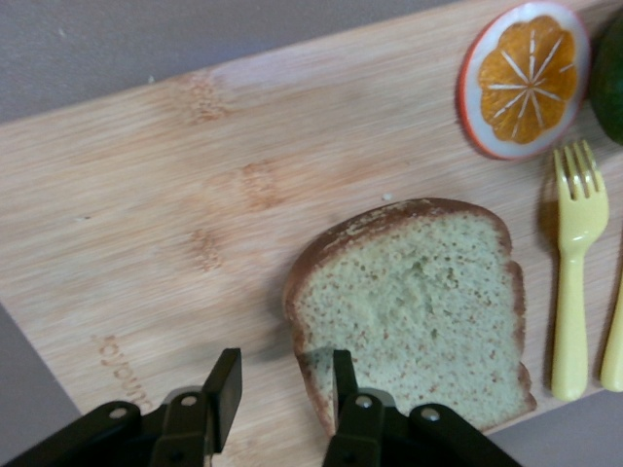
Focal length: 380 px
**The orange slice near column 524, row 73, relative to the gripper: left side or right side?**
right

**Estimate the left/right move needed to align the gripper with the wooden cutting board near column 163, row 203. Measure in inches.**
left: 1.8

